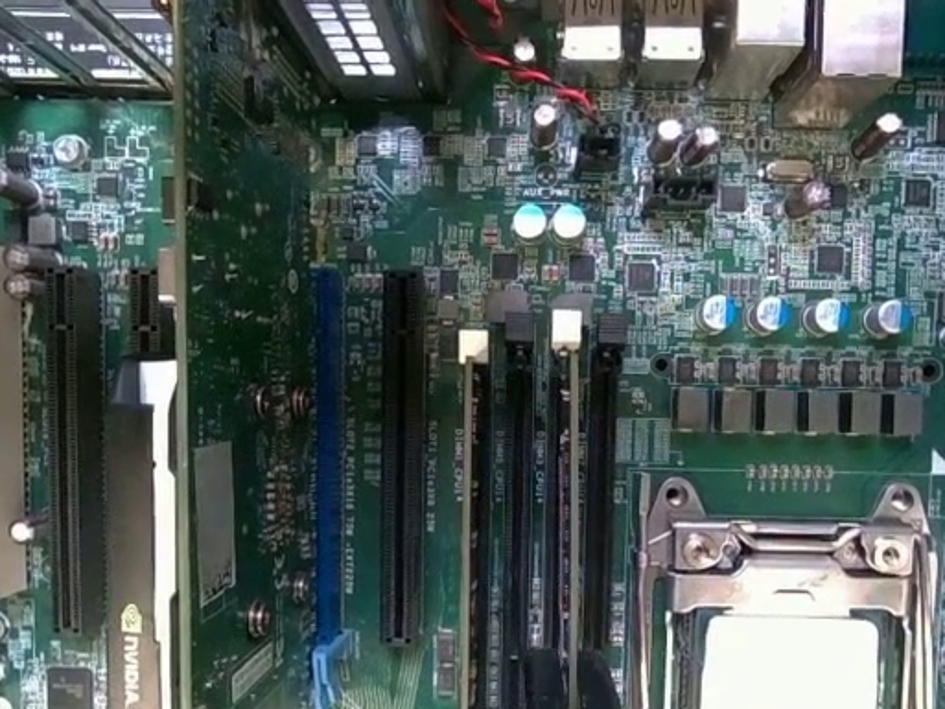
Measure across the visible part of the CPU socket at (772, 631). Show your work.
Real size ≈ 7.4 cm
Endpoints: (635, 628), (934, 635)
Size in the image = √((934 − 635)² + (635 − 628)²) = 299 px
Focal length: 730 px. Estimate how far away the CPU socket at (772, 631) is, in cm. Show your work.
Distance = focal length × real size ÷ size in the image = 730 × 7.4 ÷ 299 = 18.1 cm
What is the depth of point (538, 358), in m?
0.174
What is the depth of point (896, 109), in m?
0.174
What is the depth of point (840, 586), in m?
0.176
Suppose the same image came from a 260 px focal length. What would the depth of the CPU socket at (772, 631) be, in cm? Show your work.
Distance = focal length × real size ÷ size in the image = 260 × 7.4 ÷ 299 = 6.4 cm
